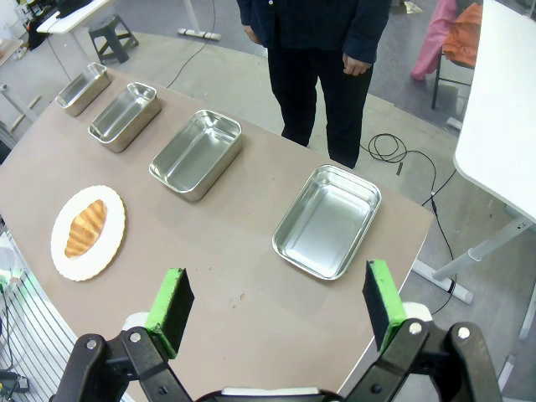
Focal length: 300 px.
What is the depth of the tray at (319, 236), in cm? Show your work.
True size ~ 13.3 cm
Edges: (293, 202), (362, 239)
Size in pixels = sqrt((362 - 293)**2 + (239 - 202)**2) = 78 px
Depth = focal length * true size / size in pixels = 300 * 13.3 / 78 = 51.2 cm
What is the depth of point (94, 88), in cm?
76.8
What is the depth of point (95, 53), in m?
2.619
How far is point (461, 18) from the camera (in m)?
1.233
